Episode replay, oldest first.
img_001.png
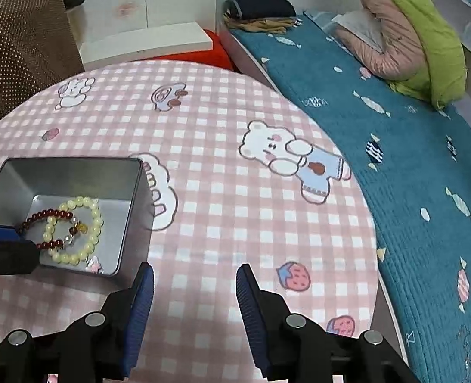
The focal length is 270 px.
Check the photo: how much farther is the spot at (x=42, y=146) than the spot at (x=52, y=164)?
3.3 inches
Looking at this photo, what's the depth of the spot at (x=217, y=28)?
50.8 inches
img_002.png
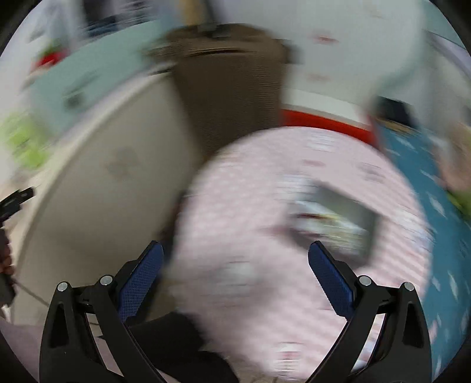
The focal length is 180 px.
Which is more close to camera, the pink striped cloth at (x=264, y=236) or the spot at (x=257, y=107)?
The pink striped cloth at (x=264, y=236)
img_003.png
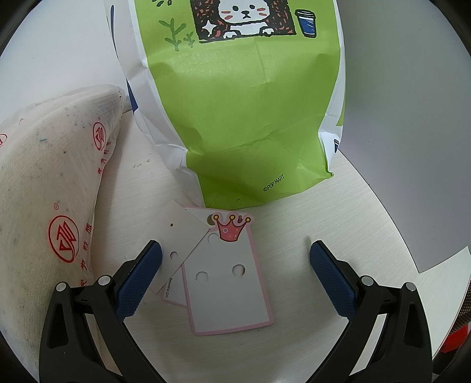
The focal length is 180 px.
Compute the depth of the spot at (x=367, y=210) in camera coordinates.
9.9 inches
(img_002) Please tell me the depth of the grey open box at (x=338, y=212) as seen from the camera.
11.7 inches
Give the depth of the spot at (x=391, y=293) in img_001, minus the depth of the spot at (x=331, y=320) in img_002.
12.3 inches
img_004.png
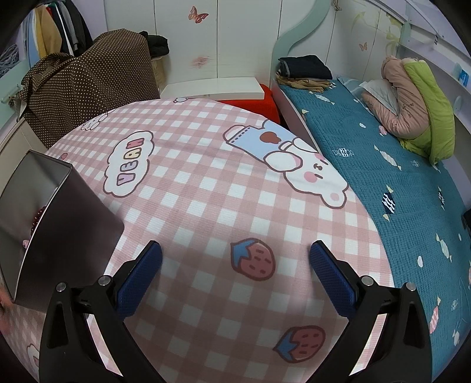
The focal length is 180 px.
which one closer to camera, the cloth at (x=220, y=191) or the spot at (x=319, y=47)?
The cloth at (x=220, y=191)
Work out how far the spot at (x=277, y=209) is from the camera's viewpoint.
5.2 inches
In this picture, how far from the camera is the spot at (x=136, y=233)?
4.8 inches
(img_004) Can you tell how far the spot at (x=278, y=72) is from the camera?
38.4 inches
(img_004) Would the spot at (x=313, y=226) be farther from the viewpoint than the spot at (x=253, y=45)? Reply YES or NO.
NO
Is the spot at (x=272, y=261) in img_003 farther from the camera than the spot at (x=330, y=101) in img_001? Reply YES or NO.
NO
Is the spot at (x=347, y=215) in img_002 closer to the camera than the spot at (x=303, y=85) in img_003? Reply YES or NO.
NO
